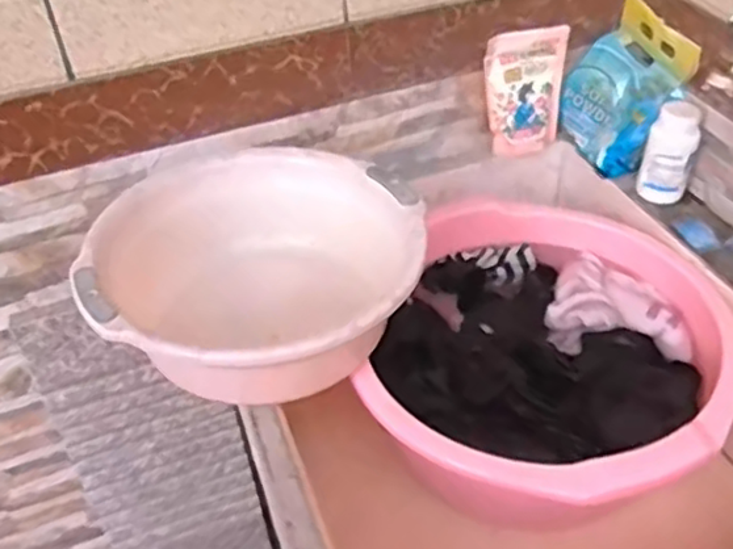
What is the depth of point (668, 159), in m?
0.896
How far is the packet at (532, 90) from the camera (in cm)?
101.7
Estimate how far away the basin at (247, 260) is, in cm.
80.6
